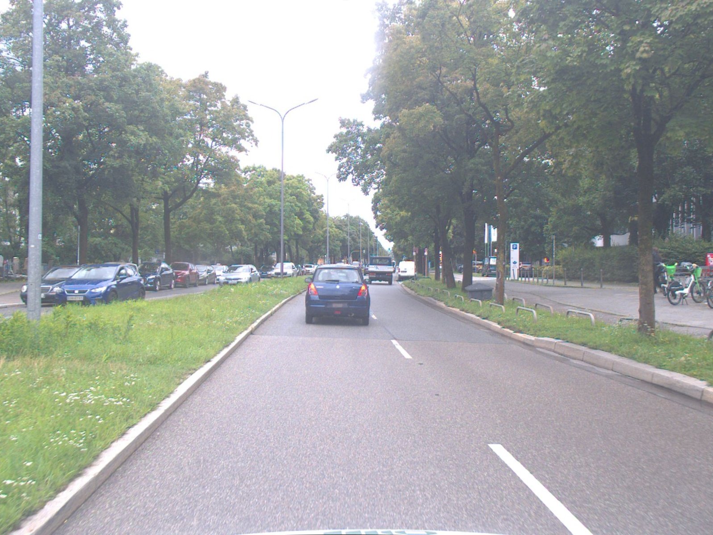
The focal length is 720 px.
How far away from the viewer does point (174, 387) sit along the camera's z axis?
325 inches

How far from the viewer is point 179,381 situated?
8.69 m

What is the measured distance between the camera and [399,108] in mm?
29000

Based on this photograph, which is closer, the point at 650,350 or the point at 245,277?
the point at 650,350

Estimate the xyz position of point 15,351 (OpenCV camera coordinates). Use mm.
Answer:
(-4742, 1111, 9932)

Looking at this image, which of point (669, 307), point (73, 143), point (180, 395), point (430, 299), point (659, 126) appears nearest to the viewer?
point (180, 395)

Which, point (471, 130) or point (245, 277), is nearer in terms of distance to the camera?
point (471, 130)

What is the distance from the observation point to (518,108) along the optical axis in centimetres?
1348

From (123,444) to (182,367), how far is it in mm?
3968

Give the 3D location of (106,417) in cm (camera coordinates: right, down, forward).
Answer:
(-214, 123, 613)

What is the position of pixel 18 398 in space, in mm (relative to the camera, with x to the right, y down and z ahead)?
(-3140, 1159, 6632)

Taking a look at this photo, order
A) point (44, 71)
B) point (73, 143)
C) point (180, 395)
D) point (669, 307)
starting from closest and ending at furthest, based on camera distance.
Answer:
point (180, 395) → point (44, 71) → point (669, 307) → point (73, 143)

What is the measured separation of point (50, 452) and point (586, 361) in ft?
32.0

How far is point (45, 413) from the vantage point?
6250 millimetres

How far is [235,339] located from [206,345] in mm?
2373

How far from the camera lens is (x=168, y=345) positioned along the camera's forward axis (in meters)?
10.4

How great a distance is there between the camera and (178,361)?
389 inches

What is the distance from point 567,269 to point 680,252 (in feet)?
74.2

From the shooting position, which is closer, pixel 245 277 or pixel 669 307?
pixel 669 307

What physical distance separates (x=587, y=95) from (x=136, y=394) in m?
8.87

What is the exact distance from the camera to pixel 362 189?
39.7 metres

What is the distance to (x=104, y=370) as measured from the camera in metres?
8.18

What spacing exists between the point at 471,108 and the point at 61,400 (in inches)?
889
